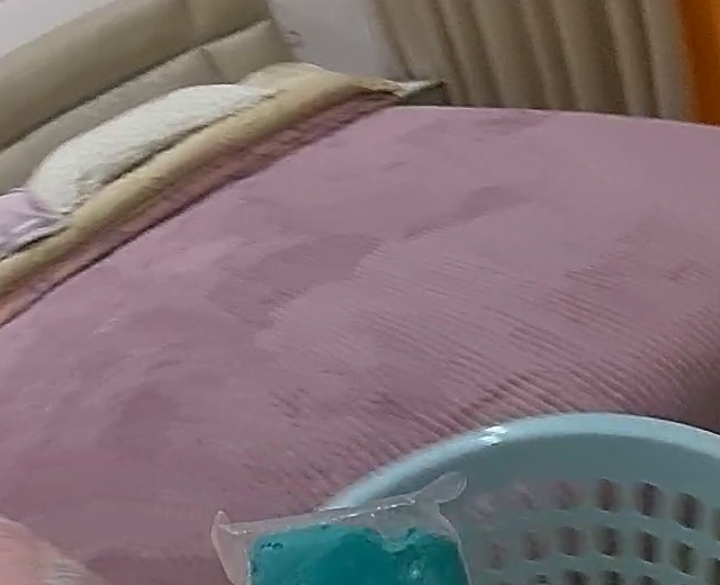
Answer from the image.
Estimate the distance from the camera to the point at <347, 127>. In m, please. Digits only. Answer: 1.79
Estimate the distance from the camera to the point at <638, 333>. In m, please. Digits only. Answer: 0.62
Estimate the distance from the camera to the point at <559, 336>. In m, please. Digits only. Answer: 0.66
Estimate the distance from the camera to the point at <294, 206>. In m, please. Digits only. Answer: 1.32
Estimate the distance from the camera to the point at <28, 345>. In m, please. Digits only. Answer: 1.23
